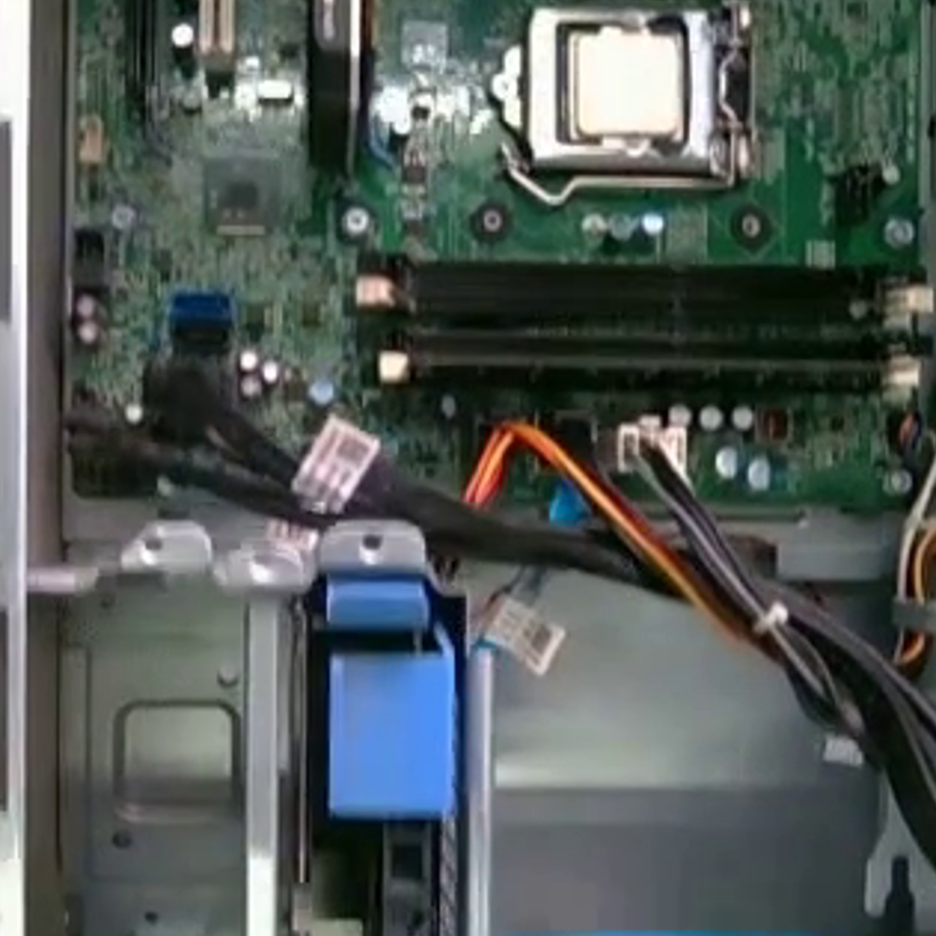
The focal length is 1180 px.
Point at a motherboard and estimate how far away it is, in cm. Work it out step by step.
Position in the image: (473, 132)
Opposite edges: (75, 173), (922, 173)
Apparent size = 922 − 75 = 847 px
Actual size ≈ 24.4 cm
Distance = focal length × actual size / apparent size = 1180 × 24.4 / 847 = 34.0 cm
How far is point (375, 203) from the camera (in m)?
0.33
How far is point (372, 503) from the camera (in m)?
0.27
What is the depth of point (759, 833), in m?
0.36
